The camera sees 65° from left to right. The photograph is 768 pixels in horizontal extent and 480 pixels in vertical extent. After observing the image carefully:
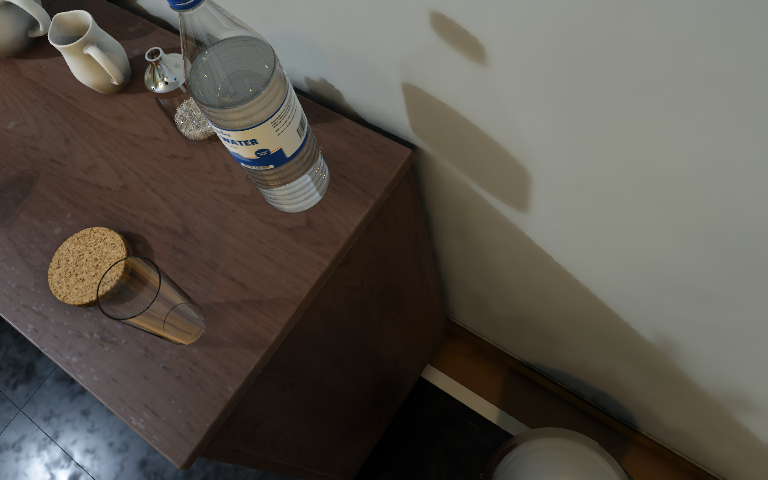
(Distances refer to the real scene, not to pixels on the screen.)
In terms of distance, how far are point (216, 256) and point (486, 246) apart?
395 mm

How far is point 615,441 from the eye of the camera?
1.294 metres

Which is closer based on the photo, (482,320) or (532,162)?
(532,162)

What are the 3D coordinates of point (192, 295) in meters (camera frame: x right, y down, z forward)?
(-0.222, 0.064, 0.701)

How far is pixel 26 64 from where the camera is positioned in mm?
910

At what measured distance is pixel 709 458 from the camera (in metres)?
1.119

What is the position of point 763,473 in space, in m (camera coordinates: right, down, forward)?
(0.634, 0.390, 1.010)

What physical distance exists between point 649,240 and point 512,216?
0.183 m

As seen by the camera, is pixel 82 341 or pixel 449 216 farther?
pixel 449 216

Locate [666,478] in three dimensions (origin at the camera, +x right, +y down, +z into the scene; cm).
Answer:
(58.4, 49.3, 125.0)

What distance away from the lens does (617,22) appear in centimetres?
41.2

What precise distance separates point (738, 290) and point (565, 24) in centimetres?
33.9

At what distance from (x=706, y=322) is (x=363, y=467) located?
2.910ft

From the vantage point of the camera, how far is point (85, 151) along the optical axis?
2.687 ft

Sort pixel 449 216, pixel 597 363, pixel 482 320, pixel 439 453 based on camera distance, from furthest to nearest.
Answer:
1. pixel 439 453
2. pixel 482 320
3. pixel 597 363
4. pixel 449 216

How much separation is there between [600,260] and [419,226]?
0.943 ft

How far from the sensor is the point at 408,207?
33.08 inches

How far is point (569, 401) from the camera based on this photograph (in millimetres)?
1343

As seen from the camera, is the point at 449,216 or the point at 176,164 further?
the point at 449,216

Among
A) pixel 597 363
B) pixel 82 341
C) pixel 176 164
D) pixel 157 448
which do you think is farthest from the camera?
pixel 597 363

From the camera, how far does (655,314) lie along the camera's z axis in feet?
2.466

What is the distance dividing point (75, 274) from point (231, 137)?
295 millimetres

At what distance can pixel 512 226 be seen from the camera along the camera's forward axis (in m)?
0.785
